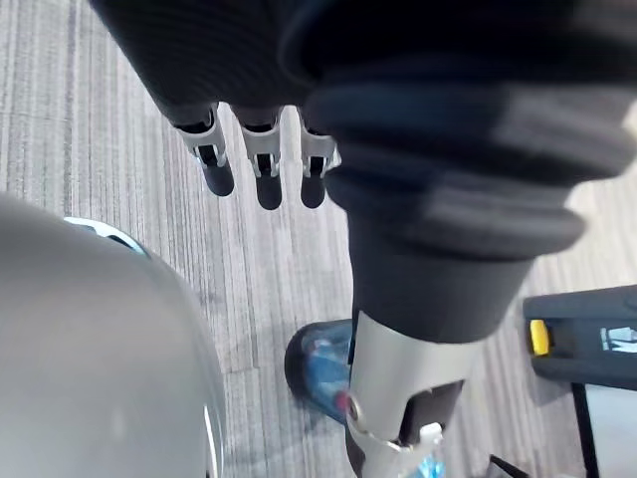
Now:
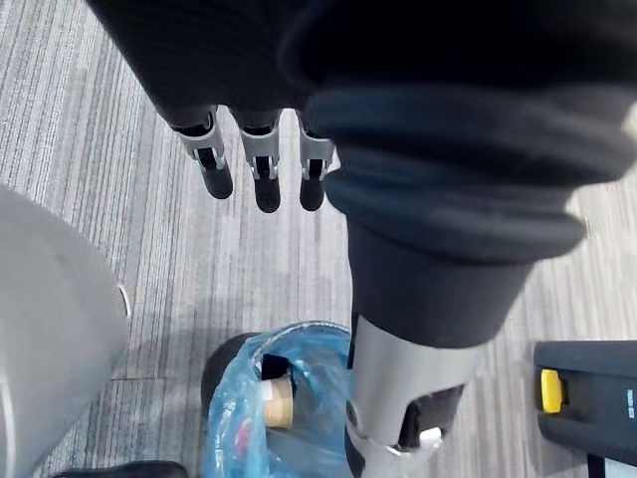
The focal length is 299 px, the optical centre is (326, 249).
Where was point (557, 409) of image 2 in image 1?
[546, 351]
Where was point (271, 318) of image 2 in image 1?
[325, 309]
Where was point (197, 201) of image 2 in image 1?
[256, 220]
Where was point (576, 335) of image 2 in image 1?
[553, 289]
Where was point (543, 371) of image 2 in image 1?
[532, 322]
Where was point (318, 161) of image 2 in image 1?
on the gripper
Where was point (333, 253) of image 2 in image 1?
hidden
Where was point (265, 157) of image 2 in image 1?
on the gripper
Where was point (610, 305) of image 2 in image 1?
[578, 260]
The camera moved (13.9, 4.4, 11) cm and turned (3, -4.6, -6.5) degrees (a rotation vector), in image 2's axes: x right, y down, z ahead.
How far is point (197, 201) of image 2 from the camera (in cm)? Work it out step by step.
Same point in image 1: (256, 220)
Lens distortion: small
Corrected for the turn = (256, 220) rotated by (-3, 4.6, 6.5) degrees = (284, 230)
Disparity in x = 284 - 197 = 87 px
Pixels from centre = 284 - 326 = -42 px
Depth = (focal length * move right - pixels from centre * move ahead) / disparity = (299 * 13.9 - (-42) * 11) / 87 = (4156.1 - (-462)) / 87 = 4618.1 / 87 = 53.1 cm
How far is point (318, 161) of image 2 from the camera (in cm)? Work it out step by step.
Same point in image 1: it moves with the camera, so can't triangulate
Depth: about 13.6 cm
